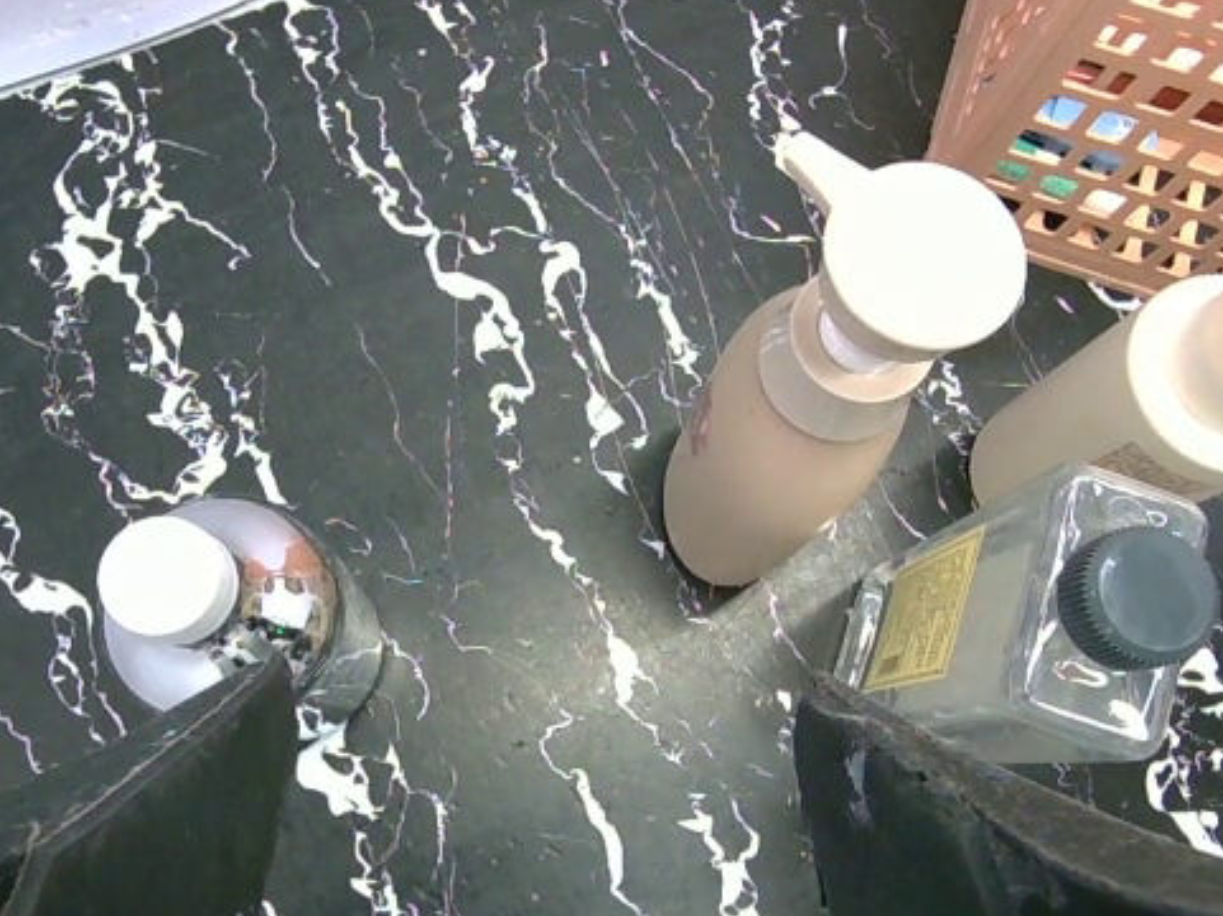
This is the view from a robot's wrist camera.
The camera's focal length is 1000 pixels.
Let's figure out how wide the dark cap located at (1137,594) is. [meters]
0.037 meters.
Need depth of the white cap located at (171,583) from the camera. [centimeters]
24.7 centimeters.
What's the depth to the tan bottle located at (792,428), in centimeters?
29.1 centimeters.
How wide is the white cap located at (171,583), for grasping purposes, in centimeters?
3.3 centimeters.
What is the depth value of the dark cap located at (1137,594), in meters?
0.243 meters.
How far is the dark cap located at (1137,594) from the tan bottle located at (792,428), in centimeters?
10.0 centimeters.
